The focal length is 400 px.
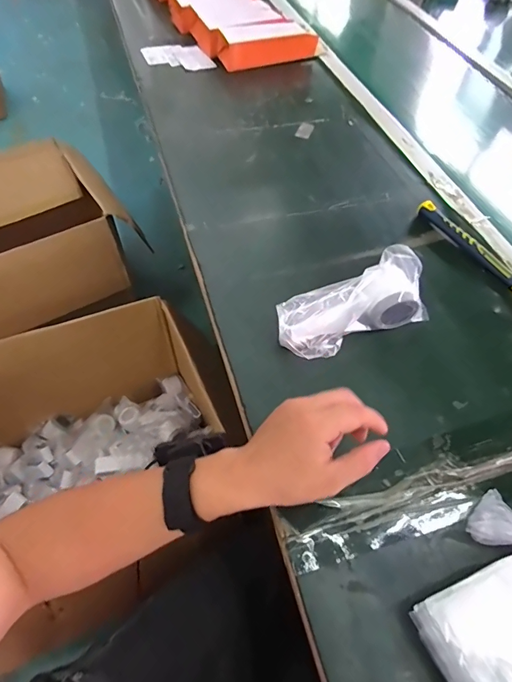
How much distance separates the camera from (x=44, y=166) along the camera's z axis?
3.841 ft

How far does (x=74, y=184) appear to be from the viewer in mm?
1199

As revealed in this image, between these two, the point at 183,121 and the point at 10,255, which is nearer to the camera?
the point at 183,121

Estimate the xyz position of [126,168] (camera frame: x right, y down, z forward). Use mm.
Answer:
(-508, -678, 1559)

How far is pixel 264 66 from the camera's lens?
0.82 m

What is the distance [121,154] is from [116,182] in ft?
0.56

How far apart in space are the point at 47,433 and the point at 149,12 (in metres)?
1.11

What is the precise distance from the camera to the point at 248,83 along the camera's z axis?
0.80 metres

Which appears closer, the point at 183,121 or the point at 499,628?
the point at 499,628

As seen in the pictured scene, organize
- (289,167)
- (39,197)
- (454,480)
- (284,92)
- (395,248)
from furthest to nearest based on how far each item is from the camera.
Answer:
(39,197) → (284,92) → (289,167) → (395,248) → (454,480)

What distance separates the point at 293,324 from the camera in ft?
1.40

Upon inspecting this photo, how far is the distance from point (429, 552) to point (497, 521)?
0.07 m

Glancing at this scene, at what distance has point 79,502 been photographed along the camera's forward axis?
0.32m

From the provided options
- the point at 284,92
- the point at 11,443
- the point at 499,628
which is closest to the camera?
the point at 499,628

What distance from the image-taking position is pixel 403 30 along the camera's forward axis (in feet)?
5.16

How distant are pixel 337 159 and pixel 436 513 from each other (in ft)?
1.83

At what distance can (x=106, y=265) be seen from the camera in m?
1.07

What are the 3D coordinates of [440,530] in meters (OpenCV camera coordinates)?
(0.166, 0.169, 0.356)

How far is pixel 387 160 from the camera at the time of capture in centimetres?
68.1

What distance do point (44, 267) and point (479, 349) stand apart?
0.98 meters

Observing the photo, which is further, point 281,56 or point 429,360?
point 281,56

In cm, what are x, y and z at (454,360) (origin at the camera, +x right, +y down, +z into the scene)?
(23.2, 2.3, 46.3)

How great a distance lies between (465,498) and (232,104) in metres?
0.74
